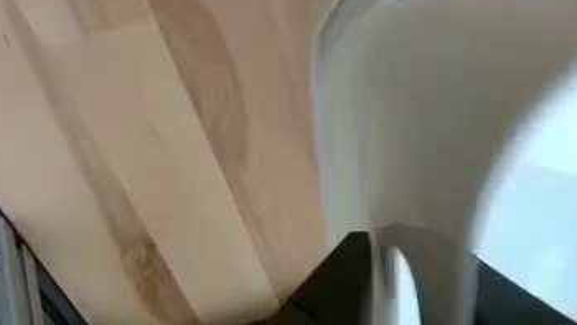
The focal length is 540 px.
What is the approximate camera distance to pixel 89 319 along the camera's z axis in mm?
280

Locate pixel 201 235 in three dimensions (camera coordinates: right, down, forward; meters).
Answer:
(-0.039, 0.034, 0.256)

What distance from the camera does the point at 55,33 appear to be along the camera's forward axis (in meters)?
0.204

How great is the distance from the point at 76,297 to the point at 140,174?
0.265 ft

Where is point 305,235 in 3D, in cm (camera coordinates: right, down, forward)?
(0.9, 3.5, 25.9)

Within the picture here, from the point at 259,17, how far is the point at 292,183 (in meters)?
0.076

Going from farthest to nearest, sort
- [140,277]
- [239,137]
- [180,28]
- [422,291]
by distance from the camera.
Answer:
1. [140,277]
2. [239,137]
3. [180,28]
4. [422,291]

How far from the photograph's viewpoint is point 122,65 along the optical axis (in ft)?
0.693

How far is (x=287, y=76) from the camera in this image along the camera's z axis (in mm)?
217

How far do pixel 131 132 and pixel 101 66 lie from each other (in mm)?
29

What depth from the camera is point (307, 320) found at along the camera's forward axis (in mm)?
68

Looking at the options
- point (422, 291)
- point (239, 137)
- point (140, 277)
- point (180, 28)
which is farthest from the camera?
point (140, 277)

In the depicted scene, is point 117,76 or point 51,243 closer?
point 117,76

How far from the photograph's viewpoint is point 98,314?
0.278 m

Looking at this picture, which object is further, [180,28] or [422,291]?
[180,28]

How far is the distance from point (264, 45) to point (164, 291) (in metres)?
0.136

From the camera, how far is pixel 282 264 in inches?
10.60

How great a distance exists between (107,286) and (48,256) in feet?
0.099

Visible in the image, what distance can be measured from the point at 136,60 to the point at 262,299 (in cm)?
13.7

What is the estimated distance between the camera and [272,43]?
209 mm

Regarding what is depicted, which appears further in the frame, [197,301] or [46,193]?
[197,301]

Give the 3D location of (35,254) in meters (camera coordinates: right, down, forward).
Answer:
(-0.114, 0.042, 0.259)

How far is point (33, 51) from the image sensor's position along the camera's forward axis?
0.207 metres
